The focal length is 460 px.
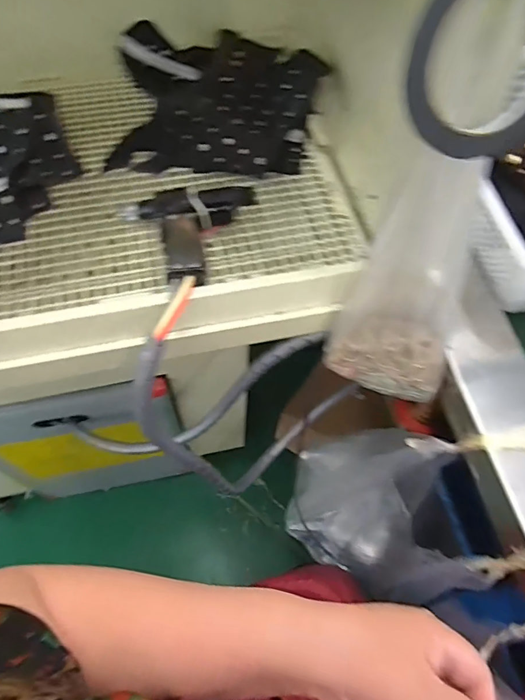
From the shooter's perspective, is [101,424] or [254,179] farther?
[101,424]

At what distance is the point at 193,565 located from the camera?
1.080 m

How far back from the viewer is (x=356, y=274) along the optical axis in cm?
44.2

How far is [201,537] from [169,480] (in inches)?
6.21

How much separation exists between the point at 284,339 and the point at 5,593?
367mm

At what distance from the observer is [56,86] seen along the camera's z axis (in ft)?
2.203

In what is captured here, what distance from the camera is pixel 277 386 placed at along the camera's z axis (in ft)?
3.768

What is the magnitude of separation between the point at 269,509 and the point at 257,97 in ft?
2.907

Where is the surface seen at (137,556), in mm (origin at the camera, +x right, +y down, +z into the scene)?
(-306, 505, 1087)

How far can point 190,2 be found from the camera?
2.252 ft

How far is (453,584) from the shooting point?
0.528 metres

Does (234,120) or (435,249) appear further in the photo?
(234,120)

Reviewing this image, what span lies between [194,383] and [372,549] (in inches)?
15.43

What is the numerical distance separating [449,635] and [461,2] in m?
0.380

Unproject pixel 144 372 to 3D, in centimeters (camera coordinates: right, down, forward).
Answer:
(-11.1, 2.1, 42.6)

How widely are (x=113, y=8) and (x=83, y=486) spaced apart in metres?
0.946

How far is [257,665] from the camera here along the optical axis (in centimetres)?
25.5

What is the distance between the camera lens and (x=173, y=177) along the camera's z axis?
575 millimetres

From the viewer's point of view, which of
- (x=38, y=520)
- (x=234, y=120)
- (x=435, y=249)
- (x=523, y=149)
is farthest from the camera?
(x=38, y=520)

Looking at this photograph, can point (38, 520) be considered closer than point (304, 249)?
No

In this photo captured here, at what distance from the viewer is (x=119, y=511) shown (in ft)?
3.623

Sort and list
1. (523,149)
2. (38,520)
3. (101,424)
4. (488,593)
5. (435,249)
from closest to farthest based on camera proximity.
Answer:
1. (435,249)
2. (488,593)
3. (523,149)
4. (101,424)
5. (38,520)

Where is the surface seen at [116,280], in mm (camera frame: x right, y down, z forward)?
(-159, -75, 496)
